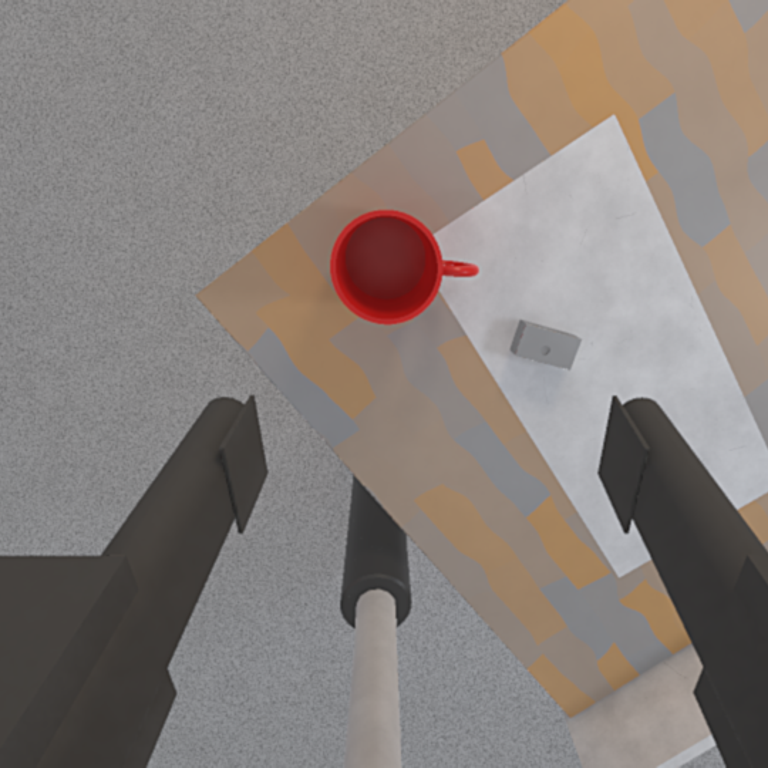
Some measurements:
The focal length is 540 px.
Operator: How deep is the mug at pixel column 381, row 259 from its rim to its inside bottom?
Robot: 0.11 m
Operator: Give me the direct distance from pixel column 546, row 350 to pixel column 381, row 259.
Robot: 0.20 m
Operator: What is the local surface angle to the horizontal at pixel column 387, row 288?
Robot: 0°
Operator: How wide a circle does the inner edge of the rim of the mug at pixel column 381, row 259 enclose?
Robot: 0.09 m
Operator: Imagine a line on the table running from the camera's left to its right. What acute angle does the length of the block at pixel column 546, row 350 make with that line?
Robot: 15°
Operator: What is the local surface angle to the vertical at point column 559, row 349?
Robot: 90°
